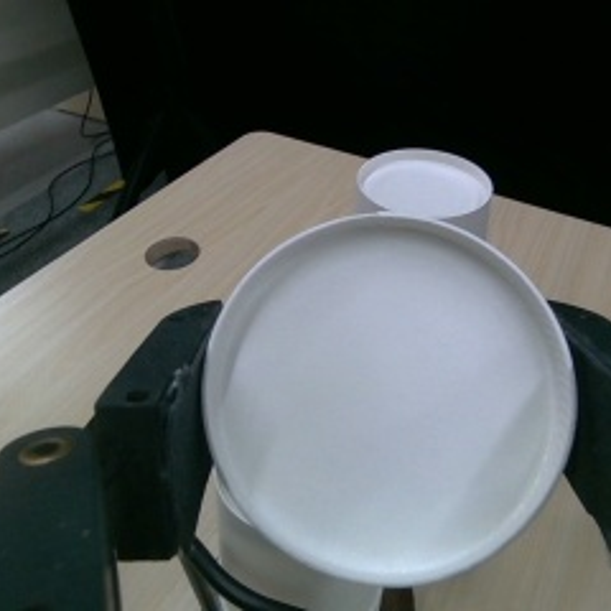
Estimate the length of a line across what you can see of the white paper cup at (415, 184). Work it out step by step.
True size ≈ 5.3 cm
Edge pixels: (360, 173), (490, 200)
Size in pixels = √((490 − 360)² + (200 − 173)²) = 133 px
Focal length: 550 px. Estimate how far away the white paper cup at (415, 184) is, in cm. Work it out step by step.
Depth = focal length × true size / size in pixels = 550 × 5.3 / 133 = 21.9 cm
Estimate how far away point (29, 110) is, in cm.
155.2
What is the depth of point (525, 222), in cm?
54.9
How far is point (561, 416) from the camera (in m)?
0.079
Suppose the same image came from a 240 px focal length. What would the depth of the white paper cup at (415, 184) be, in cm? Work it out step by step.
Depth = focal length × true size / size in pixels = 240 × 5.3 / 133 = 9.6 cm
